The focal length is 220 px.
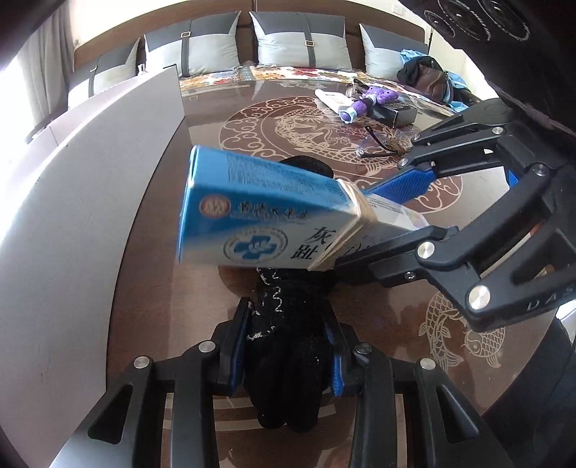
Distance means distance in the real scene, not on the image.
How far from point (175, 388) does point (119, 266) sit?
5.07 inches

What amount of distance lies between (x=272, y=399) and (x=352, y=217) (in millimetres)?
76

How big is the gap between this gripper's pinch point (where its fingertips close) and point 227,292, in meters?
0.035

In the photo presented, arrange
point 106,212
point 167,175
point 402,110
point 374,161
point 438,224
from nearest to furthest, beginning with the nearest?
point 106,212, point 438,224, point 167,175, point 374,161, point 402,110

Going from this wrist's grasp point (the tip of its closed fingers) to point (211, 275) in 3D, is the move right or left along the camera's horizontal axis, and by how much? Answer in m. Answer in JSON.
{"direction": "left", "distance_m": 0.047}

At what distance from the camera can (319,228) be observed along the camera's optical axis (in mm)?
79

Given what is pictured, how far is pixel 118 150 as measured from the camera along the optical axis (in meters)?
0.131

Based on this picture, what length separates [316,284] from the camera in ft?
0.351

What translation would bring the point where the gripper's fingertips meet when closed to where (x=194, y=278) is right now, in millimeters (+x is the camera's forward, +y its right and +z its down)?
(9, -58, -15)

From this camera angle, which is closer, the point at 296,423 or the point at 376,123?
the point at 296,423

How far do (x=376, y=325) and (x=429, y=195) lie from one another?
0.540 ft

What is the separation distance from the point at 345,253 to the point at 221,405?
0.340 ft

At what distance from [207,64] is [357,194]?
1.247 metres

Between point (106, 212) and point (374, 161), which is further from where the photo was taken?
point (374, 161)

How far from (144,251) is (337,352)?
15.3 cm

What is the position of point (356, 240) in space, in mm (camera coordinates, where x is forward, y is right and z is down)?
(92, 32, -4)

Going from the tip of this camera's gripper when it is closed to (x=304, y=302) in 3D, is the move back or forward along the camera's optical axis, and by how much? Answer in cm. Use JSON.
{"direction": "back", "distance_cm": 3.3}

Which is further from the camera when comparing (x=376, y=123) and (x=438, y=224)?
(x=376, y=123)

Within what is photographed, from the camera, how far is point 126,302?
12.5cm

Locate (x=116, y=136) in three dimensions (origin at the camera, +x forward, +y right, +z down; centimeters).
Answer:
(12.5, -13.4, -9.1)

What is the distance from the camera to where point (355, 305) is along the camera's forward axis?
13.2cm

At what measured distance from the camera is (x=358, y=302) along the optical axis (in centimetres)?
13.3

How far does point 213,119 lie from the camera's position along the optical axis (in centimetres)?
28.7

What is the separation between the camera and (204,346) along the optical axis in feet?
0.251

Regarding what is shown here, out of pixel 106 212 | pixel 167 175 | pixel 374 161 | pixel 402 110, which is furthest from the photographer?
pixel 402 110

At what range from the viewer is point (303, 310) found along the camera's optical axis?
9.4 cm

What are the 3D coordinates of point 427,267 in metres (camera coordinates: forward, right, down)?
(0.070, 0.054, 0.007)
